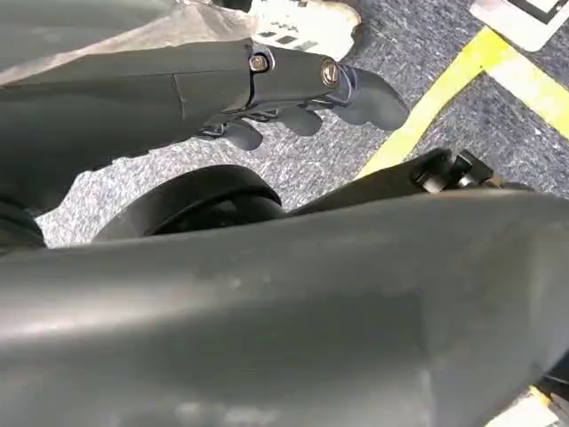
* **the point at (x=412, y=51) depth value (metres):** 0.595
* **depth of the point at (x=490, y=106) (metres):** 0.540
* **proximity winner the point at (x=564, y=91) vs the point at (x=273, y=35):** point at (x=564, y=91)
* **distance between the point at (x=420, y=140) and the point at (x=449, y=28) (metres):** 0.170
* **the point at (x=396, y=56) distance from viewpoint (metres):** 0.608
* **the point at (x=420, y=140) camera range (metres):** 0.599
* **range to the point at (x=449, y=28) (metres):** 0.562
